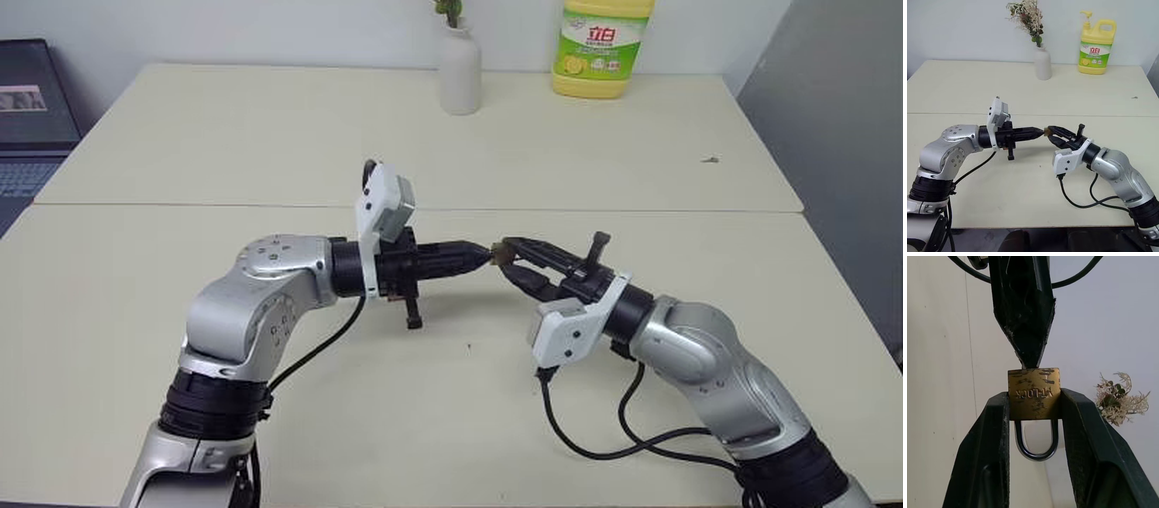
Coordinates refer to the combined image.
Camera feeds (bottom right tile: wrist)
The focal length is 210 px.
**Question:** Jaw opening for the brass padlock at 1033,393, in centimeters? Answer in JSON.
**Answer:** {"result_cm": 2.3}

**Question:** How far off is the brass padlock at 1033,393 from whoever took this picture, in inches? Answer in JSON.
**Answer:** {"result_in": 3.9}

